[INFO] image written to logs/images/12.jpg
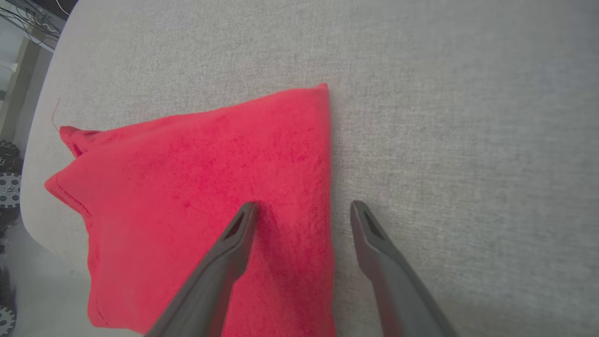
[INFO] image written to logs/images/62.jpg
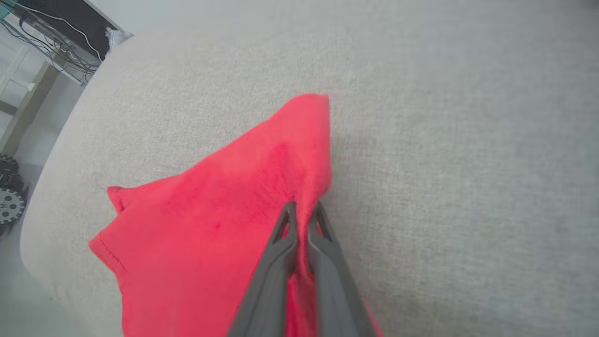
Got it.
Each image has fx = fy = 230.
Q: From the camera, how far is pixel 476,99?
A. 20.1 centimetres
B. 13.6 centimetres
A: B
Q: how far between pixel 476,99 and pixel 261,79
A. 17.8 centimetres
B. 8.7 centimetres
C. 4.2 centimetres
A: A
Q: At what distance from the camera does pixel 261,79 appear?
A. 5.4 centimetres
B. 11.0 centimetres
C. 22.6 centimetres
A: C
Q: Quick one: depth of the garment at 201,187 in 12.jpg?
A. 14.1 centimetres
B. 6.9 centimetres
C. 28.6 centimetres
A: A
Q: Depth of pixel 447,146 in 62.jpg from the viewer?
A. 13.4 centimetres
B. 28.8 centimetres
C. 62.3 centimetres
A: A
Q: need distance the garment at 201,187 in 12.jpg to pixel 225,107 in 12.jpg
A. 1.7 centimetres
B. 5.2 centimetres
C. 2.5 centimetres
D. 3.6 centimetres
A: B
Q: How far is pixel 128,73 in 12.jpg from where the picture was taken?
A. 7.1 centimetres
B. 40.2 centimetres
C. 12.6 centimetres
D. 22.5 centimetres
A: D
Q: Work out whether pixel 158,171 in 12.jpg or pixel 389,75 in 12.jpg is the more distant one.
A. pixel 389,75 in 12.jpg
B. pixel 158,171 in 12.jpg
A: B
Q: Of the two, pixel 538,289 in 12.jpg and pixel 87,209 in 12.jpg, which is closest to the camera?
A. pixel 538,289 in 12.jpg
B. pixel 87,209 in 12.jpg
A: A
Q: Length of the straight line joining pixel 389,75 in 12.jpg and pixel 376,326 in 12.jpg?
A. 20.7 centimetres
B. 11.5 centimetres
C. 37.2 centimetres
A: B
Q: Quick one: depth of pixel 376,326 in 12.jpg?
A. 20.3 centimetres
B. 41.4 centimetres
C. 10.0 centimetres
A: C
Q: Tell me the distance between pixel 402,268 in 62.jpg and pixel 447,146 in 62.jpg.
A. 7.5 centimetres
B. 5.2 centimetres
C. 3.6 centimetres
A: A
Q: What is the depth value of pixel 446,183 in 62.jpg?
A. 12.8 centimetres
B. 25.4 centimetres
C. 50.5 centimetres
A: A
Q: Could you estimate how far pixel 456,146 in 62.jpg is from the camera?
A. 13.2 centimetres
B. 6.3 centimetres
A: A
